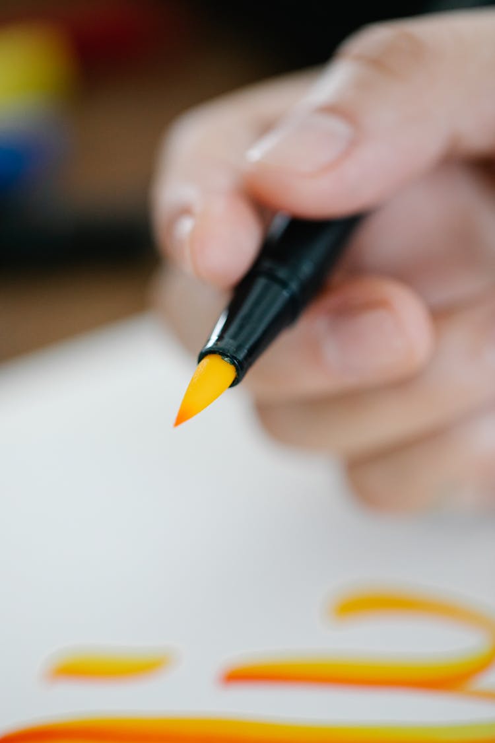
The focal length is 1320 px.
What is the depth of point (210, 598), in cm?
19.3
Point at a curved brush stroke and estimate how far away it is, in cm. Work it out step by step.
Position in the image: (107, 665)
Edge pixels: (48, 671), (171, 660)
Size in the image = √((171 - 48)² + (671 - 660)²) = 123 px
True size ≈ 1.7 cm
Distance from the camera = focal length · true size / size in the image = 1320 · 1.7 / 123 = 18.2 cm
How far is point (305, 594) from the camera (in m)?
0.19
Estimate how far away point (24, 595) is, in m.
0.19
